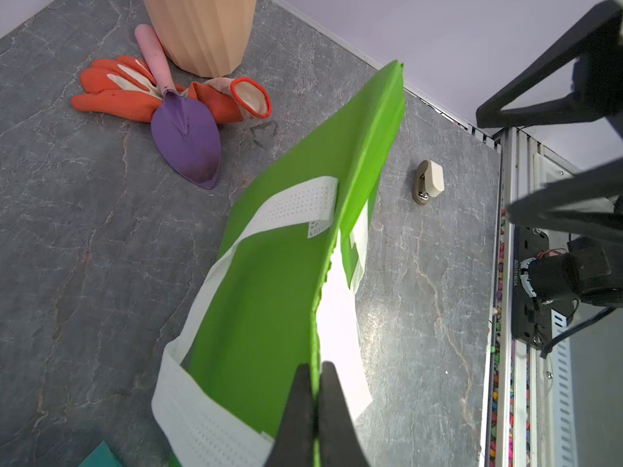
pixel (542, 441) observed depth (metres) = 0.36
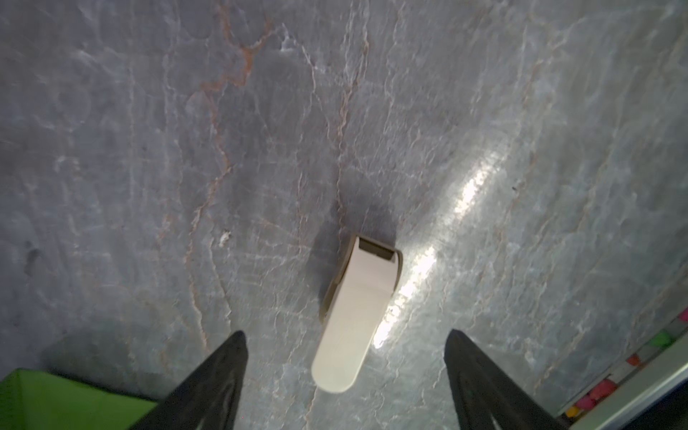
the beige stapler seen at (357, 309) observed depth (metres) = 0.11
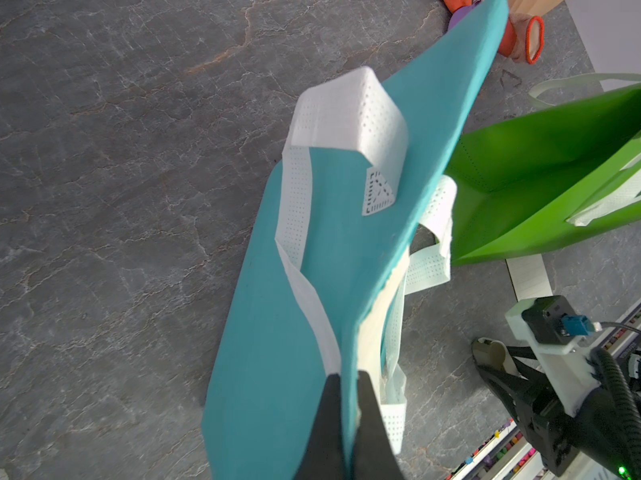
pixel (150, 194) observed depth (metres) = 0.28
